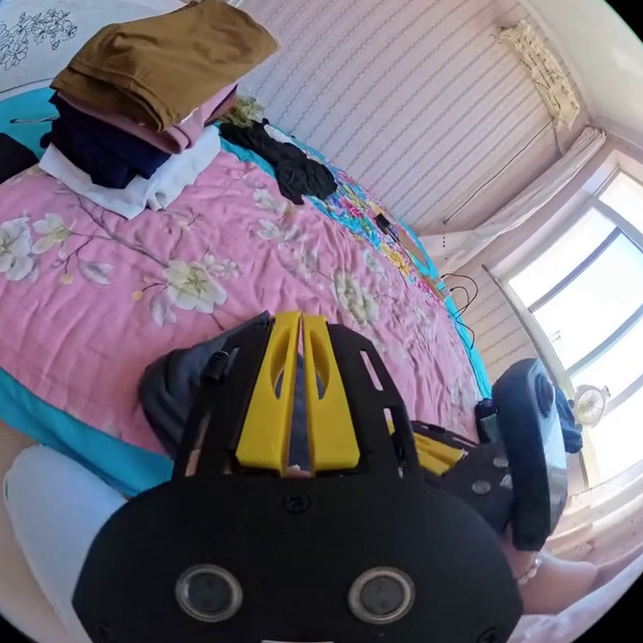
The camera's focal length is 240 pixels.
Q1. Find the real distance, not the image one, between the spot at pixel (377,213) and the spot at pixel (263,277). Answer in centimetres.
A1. 128.8 cm

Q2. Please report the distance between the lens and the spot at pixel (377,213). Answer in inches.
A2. 58.2 in

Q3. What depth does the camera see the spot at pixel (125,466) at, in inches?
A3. 7.3 in

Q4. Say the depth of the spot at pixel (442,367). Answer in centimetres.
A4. 77.5 cm

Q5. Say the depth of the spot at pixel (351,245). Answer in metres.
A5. 0.804 m

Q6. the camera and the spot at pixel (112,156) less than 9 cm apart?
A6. No

